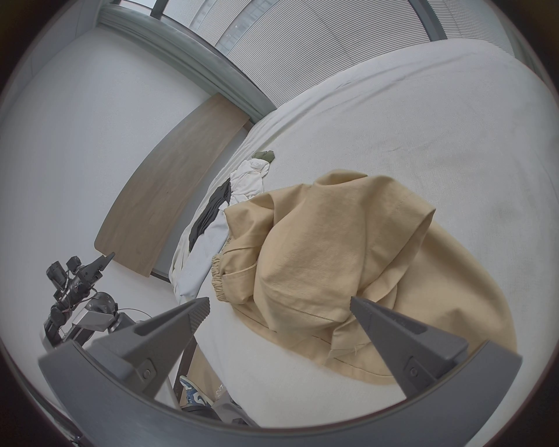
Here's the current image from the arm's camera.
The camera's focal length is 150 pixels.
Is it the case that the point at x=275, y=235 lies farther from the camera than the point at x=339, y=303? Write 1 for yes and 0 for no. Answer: 1
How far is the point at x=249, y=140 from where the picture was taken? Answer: around 96.2 centimeters
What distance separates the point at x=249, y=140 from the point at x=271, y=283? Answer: around 107.5 centimeters
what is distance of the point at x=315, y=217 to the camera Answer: around 10.3 centimeters
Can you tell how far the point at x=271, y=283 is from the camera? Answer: around 11.2 centimeters
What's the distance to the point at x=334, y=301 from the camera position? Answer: around 9.9 centimeters
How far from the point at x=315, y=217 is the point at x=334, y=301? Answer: around 6.3 centimeters
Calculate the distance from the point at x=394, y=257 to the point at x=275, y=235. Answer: around 10.7 centimeters
